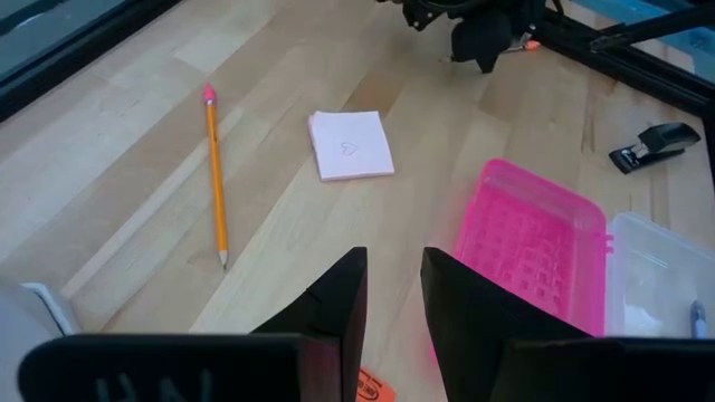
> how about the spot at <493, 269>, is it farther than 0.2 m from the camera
Yes
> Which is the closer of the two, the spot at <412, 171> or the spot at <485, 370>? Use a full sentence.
In the depth comparison of the spot at <412, 171> and the spot at <485, 370>, the closer one is the spot at <485, 370>.
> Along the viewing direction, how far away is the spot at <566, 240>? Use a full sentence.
Along the camera's viewing axis, the spot at <566, 240> is 0.375 m out.
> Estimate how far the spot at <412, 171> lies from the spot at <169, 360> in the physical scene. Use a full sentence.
The 3D distance between the spot at <169, 360> and the spot at <412, 171> comes to 0.358 m.
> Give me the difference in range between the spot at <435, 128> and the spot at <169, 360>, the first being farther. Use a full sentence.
The front-to-back separation from the spot at <169, 360> back to the spot at <435, 128> is 0.387 m.
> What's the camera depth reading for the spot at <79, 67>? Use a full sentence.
In this image, the depth of the spot at <79, 67> is roughly 0.354 m.
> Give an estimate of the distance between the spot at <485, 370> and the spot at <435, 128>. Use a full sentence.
The spot at <485, 370> and the spot at <435, 128> are 0.382 m apart.
